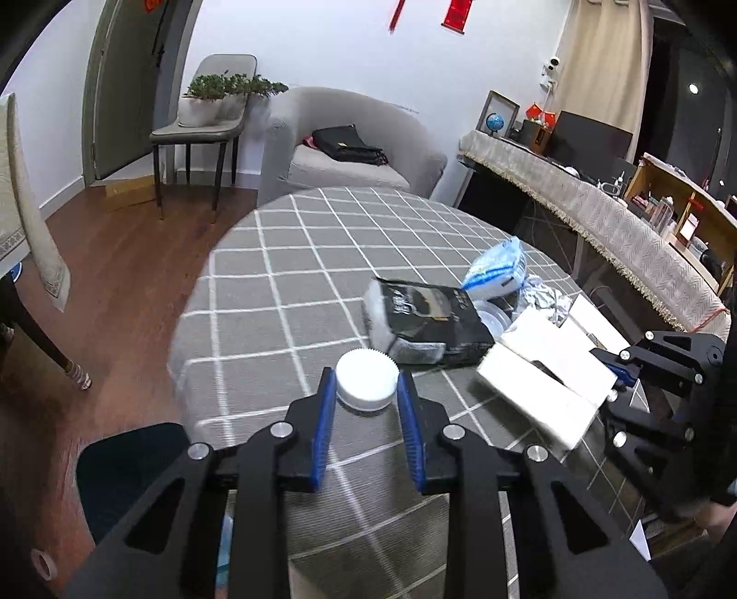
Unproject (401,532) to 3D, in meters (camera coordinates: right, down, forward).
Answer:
(0.014, 0.094, 0.088)

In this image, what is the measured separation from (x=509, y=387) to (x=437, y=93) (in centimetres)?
172.5

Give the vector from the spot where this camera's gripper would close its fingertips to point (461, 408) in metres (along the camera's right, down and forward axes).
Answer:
(0.054, 0.024, 0.015)

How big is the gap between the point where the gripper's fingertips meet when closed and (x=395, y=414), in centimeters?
2.5

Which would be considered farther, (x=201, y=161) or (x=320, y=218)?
(x=201, y=161)

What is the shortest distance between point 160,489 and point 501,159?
61.42 inches

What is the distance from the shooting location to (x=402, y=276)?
0.229 meters

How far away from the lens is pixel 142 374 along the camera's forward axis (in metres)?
0.558

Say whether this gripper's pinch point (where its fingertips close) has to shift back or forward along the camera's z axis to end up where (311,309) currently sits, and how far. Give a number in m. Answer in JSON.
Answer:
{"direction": "forward", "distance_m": 0.041}

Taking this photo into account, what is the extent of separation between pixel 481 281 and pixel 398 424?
0.447 feet

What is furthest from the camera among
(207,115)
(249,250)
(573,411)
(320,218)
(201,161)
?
(201,161)

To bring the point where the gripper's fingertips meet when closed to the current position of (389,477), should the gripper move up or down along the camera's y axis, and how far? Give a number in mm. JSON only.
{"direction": "down", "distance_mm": 41}

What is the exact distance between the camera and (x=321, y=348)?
152 mm

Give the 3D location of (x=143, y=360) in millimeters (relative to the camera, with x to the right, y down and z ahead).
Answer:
(-612, 151, 584)

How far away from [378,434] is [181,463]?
0.292 ft

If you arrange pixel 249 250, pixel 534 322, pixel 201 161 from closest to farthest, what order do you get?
pixel 534 322 → pixel 249 250 → pixel 201 161

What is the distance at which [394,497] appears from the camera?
0.330ft

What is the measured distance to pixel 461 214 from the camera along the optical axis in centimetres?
42.1

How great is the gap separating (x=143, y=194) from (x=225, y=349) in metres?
1.623

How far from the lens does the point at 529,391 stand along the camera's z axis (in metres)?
0.127

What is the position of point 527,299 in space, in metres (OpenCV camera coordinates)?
(0.121, -0.004, 0.189)

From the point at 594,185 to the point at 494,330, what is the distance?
1117 mm

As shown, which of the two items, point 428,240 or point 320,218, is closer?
point 320,218

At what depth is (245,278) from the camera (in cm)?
17.4

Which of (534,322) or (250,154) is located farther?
(250,154)

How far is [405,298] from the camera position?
0.161m

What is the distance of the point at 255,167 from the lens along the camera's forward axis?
1.423 metres
